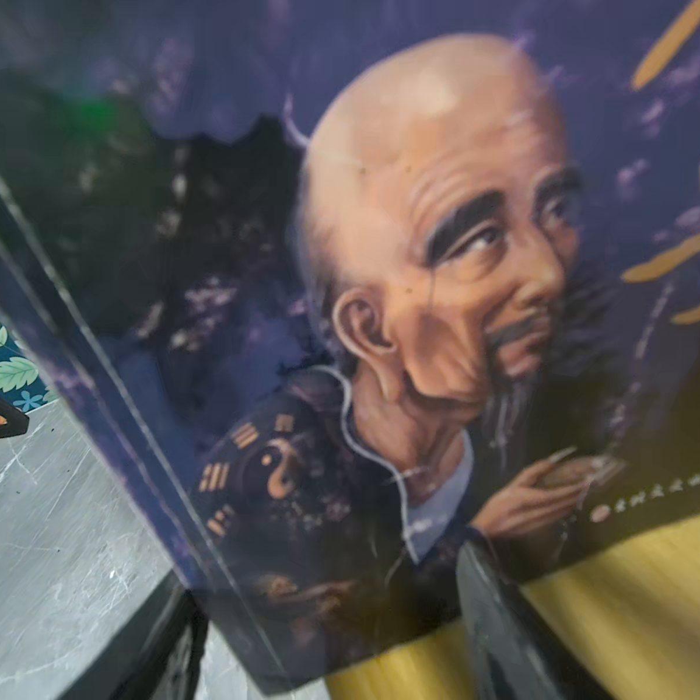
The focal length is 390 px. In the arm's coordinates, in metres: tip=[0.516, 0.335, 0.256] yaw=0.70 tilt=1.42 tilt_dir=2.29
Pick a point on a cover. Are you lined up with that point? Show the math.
Cover: pixel (412, 273)
Spot straight below the gripper: (326, 562)
Offset right in the picture ≈ 0.022 m
Offset up in the picture ≈ 0.006 m
Picture right, in the arm's axes = (cos(yaw), sin(yaw)) = (cos(0.70), sin(0.70)) = (0.765, 0.644)
Picture up, in the arm's axes = (-sin(yaw), cos(yaw)) = (-0.644, 0.765)
Move = offset right × picture right + offset up × picture up = 0.022 × (0.765, 0.644) + 0.006 × (-0.644, 0.765) = (0.013, 0.019) m
New position = tip + move = (0.516, 0.335) + (0.013, 0.019) = (0.529, 0.354) m
Length of the move = √(0.013² + 0.019²) = 0.023 m
Lined up (within 0.02 m)? 0.023 ≥ 0.02, so no
